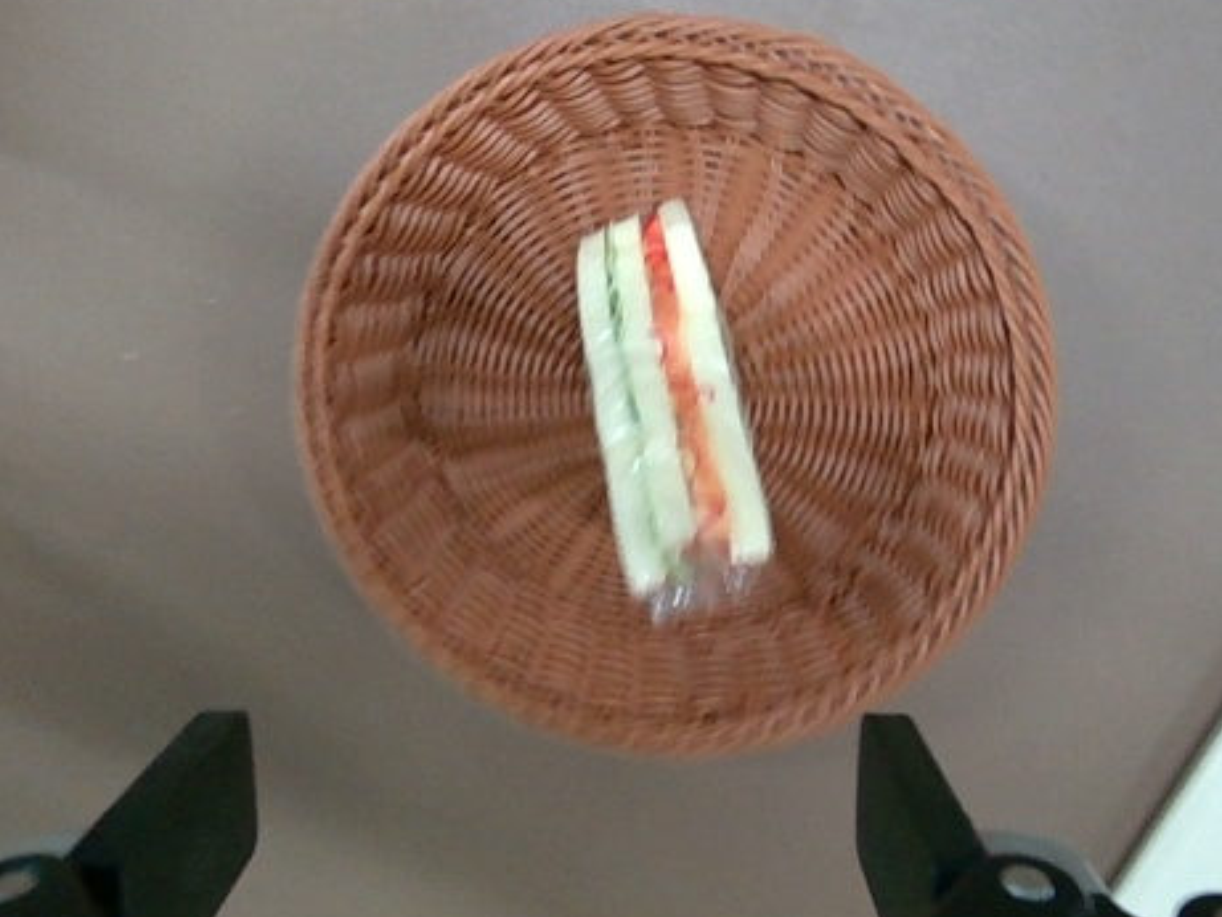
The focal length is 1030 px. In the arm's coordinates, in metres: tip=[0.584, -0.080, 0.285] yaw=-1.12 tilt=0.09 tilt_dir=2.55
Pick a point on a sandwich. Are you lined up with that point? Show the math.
Sandwich: at (671, 412)
Where the gripper would land: (647, 426)
Gap right in the image ≈ 0.009 m
Gap up in the image ≈ 0.005 m
Image right, in the arm's axes = (cos(yaw), sin(yaw)) = (cos(-1.12), sin(-1.12)) = (0.436, -0.900)
Image up, in the arm's axes = (-sin(yaw), cos(yaw)) = (0.900, 0.436)
Move = gap right × image right + gap up × image up = 0.009 × (0.436, -0.900) + 0.005 × (0.900, 0.436) = (0.008, -0.006) m
New position = tip + move = (0.584, -0.080) + (0.008, -0.006) = (0.592, -0.086) m
Length of the move = √(0.008² + (-0.006)²) = 0.010 m
Lined up (within 0.02 m)? 0.010 < 0.02, so yes
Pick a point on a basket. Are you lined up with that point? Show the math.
Basket: at (422, 544)
Where the gripper would land: (647, 426)
Gap right in the image ≈ -0.100 m
Gap up in the image ≈ -0.067 m
Image right, in the arm's axes = (cos(yaw), sin(yaw)) = (cos(-1.12), sin(-1.12)) = (0.436, -0.900)
Image up, in the arm's axes = (-sin(yaw), cos(yaw)) = (0.900, 0.436)
Move = gap right × image right + gap up × image up = -0.100 × (0.436, -0.900) + (-0.067) × (0.900, 0.436) = (-0.104, 0.061) m
New position = tip + move = (0.584, -0.080) + (-0.104, 0.061) = (0.480, -0.019) m
Length of the move = √((-0.104)² + 0.061²) = 0.121 m
Lined up (within 0.02 m)? 0.121 ≥ 0.02, so no
